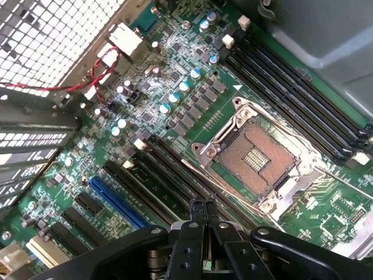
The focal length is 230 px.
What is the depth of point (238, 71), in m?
0.20
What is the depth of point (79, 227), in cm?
21.2
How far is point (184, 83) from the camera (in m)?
0.20
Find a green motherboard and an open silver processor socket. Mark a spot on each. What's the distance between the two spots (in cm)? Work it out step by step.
Green motherboard: pixel (174, 105), depth ≈ 21.1 cm
Open silver processor socket: pixel (256, 157), depth ≈ 20.6 cm
Difference across the image ≈ 8.8 cm
Depth difference = 21.1 - 20.6 = 0.5 cm
Total distance = sqrt(difference across the image^2 + depth difference^2) = sqrt(8.8^2 + 0.5^2) = 8.8 cm
